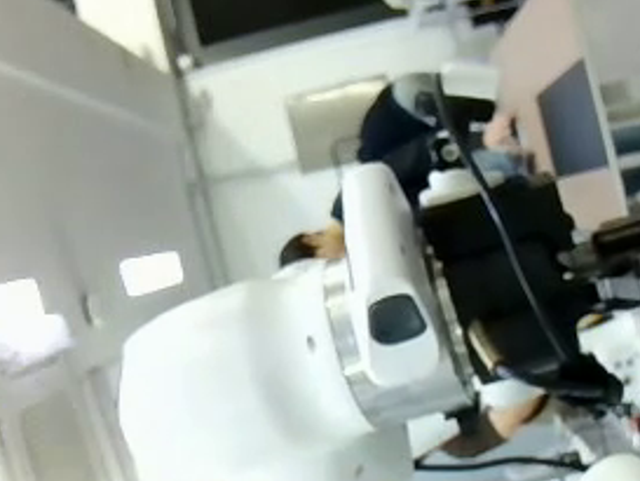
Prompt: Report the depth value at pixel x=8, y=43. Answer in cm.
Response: Looks like 339.3 cm.

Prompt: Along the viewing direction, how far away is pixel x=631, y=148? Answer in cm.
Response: About 181.4 cm from the camera.

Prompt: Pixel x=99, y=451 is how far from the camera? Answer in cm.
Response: Its depth is about 322.9 cm.

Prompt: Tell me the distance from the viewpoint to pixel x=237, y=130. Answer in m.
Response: It's 5.732 m away.

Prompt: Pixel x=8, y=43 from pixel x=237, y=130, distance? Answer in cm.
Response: roughly 246.0 cm

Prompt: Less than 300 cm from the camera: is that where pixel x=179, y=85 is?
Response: No.

